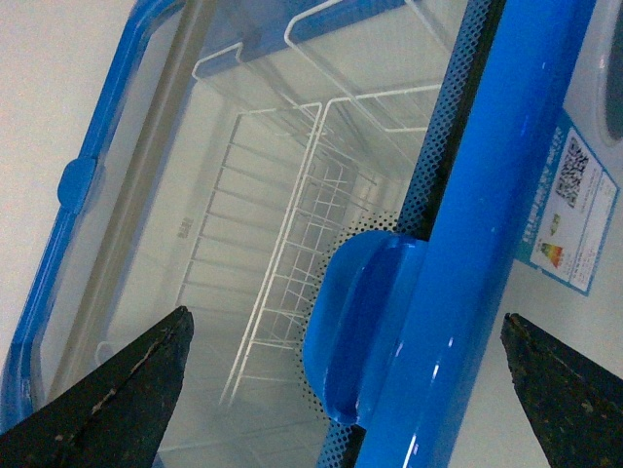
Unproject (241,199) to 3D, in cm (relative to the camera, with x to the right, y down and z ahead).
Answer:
(-11.8, -6.8, 66.1)

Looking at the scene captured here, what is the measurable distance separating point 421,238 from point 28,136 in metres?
0.562

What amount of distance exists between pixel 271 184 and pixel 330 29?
0.383 m

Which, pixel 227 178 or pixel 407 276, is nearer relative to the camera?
pixel 407 276

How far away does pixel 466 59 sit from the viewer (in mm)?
169

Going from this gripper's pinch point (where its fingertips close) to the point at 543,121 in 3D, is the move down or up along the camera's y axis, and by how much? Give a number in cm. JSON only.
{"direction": "up", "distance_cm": 6.5}

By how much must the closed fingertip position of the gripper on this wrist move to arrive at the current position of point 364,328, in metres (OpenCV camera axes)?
(0.012, 0.013, 0.050)

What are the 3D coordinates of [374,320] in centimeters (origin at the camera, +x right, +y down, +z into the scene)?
(2.5, 3.2, 15.3)

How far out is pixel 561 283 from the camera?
18.4 centimetres

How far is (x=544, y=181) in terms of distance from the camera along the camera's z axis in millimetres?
155

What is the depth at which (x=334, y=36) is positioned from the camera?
32.9 cm

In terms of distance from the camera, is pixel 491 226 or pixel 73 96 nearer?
pixel 491 226

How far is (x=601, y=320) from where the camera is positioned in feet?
0.769

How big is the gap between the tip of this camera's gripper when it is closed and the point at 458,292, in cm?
5.4

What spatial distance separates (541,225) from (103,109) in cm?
54.9

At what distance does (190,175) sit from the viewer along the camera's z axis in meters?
0.610

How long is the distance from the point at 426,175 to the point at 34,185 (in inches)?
21.77

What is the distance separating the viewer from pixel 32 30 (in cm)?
49.9

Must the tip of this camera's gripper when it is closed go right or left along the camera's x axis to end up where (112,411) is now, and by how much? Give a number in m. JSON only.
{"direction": "left", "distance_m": 0.043}

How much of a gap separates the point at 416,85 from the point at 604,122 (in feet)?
0.603

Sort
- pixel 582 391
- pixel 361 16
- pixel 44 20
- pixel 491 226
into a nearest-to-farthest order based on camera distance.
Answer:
1. pixel 582 391
2. pixel 491 226
3. pixel 361 16
4. pixel 44 20

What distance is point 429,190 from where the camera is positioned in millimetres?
161

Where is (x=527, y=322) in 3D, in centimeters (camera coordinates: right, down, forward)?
(5.2, 2.0, 9.2)

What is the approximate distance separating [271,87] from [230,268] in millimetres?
311

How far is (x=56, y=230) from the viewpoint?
0.525 m

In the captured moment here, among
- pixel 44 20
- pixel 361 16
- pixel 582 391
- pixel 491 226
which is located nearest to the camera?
pixel 582 391
